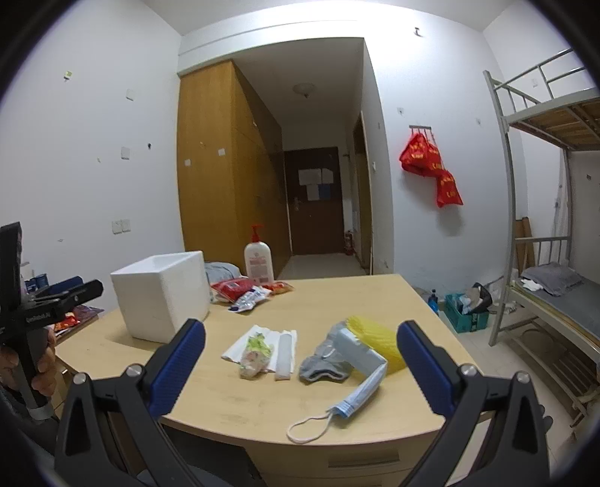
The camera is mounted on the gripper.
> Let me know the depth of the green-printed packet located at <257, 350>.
The depth is 34.6 centimetres.
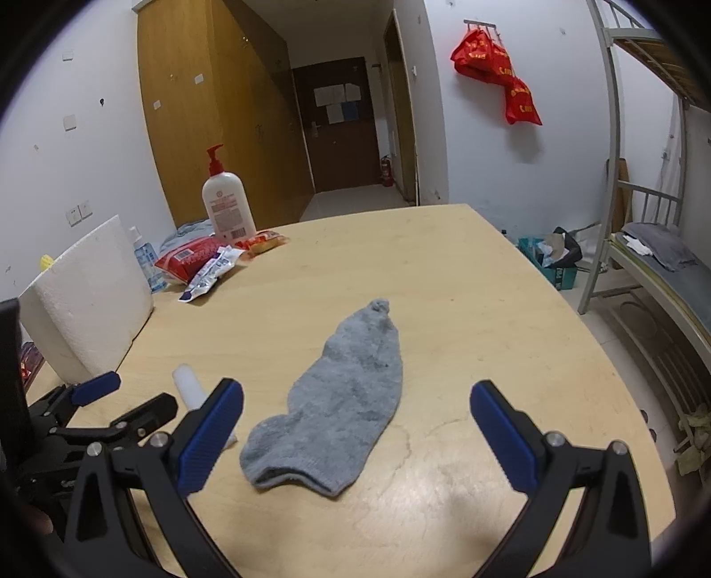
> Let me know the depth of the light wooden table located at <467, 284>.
The depth is 28.3 centimetres.
